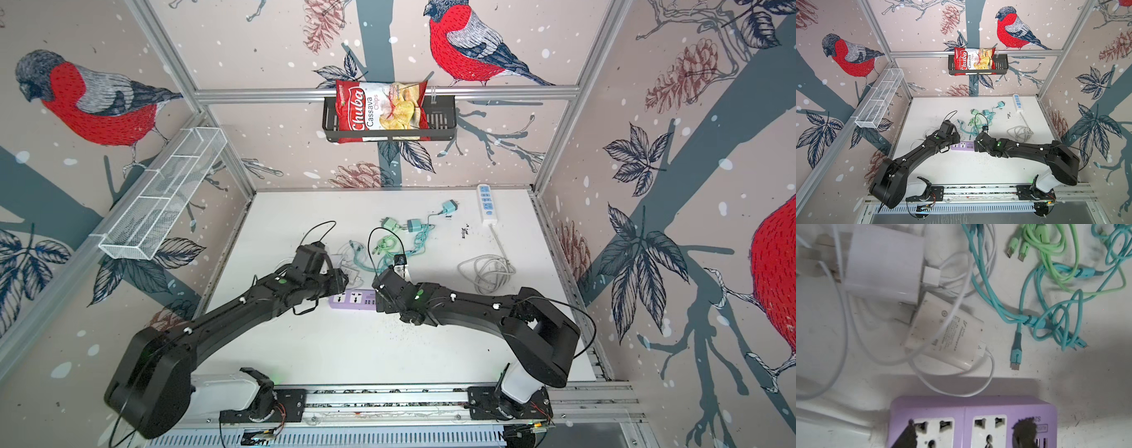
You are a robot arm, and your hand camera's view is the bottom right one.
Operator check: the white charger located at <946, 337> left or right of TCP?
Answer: Left
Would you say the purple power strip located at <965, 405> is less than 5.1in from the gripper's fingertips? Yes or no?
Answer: Yes
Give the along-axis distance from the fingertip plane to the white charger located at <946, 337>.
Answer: Approximately 7.0cm
